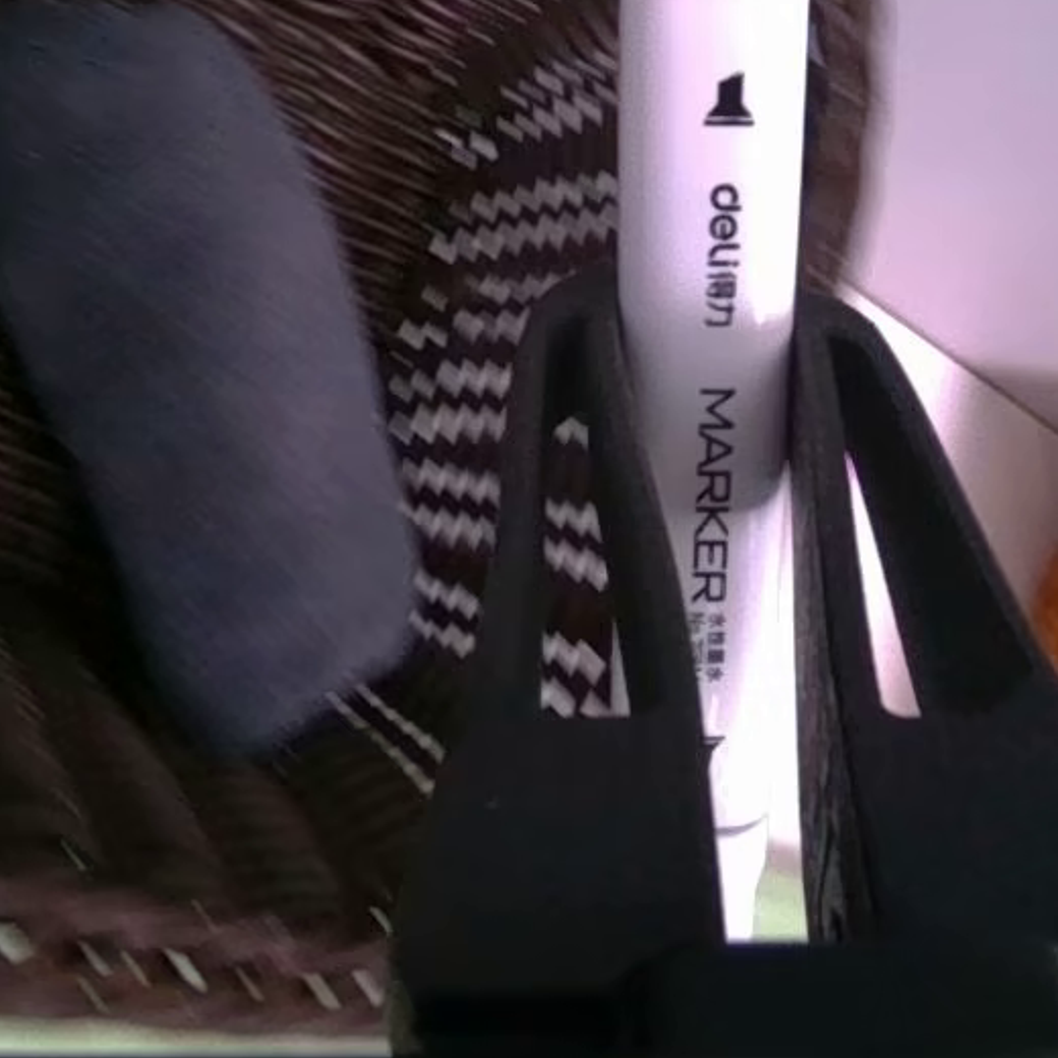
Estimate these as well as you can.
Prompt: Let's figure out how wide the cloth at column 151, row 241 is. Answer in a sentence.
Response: The real-world width of the cloth at column 151, row 241 is close to 0.053 meters.

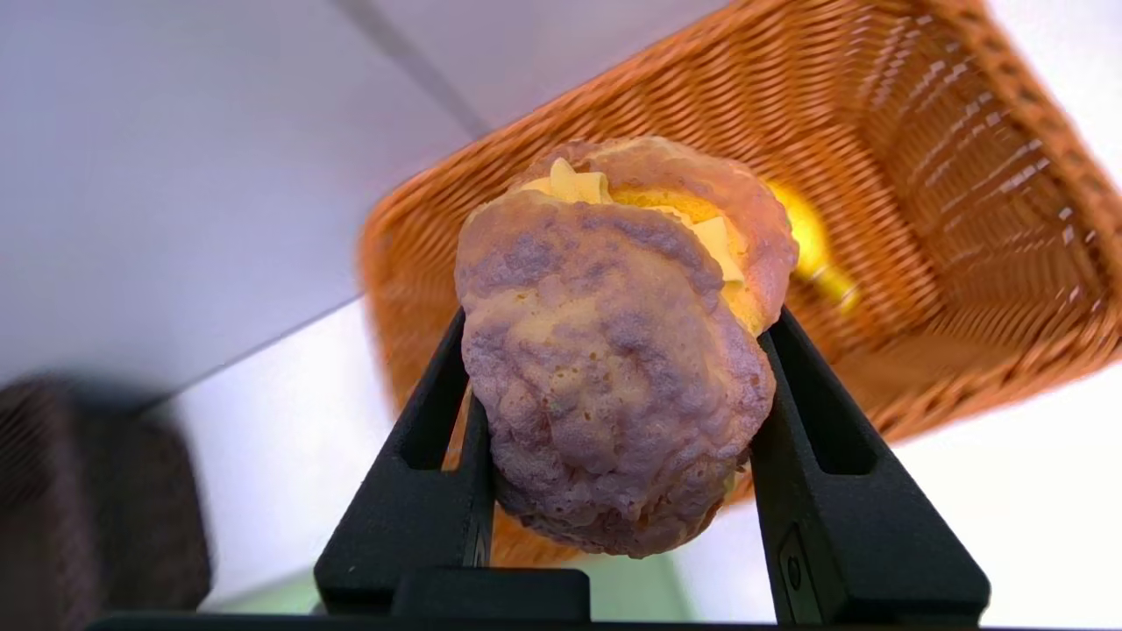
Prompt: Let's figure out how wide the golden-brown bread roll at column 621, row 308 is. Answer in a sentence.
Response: The real-world width of the golden-brown bread roll at column 621, row 308 is close to 0.051 meters.

